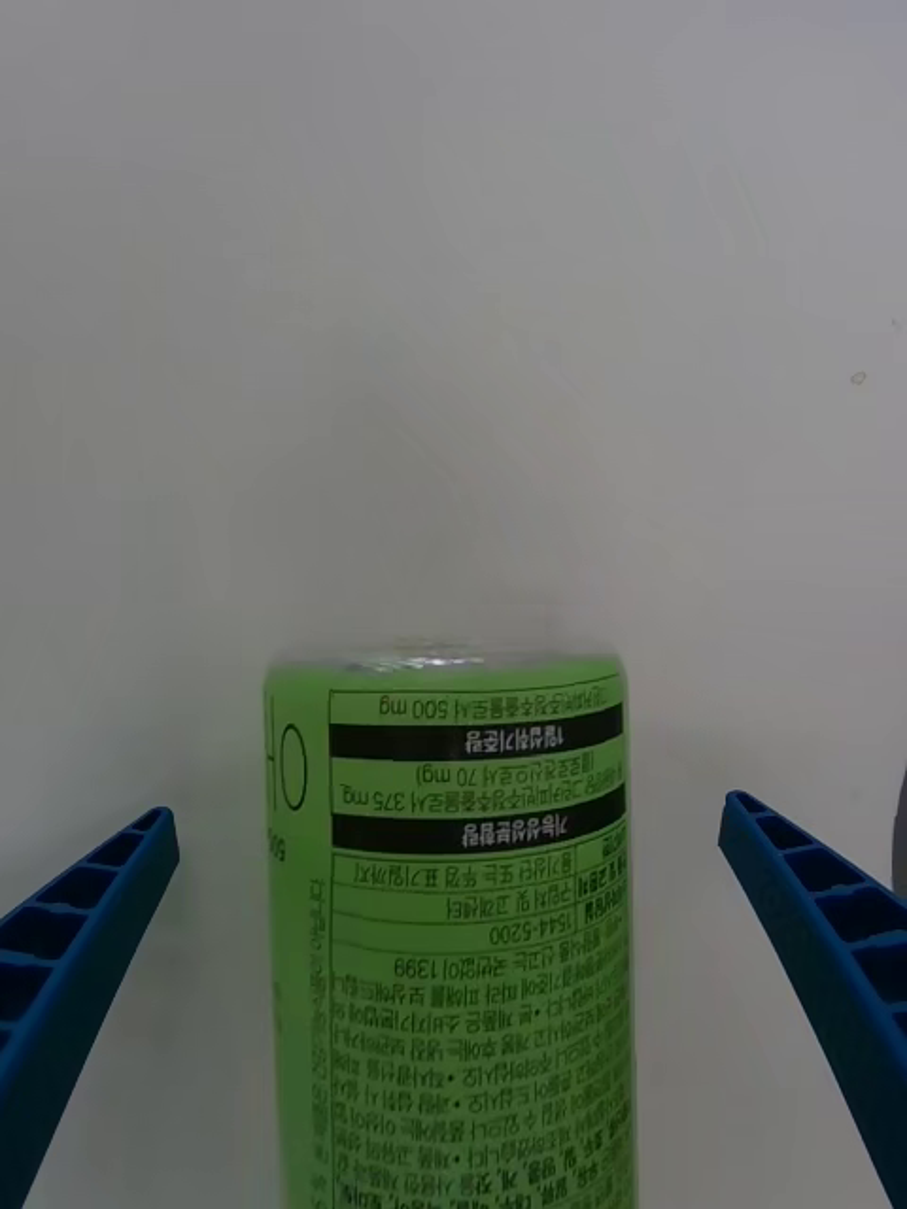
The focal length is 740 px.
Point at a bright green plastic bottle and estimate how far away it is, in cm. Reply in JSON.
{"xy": [454, 947], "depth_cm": 10.2}
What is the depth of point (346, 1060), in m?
0.106
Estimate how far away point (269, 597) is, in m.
0.156
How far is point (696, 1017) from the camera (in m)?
0.194
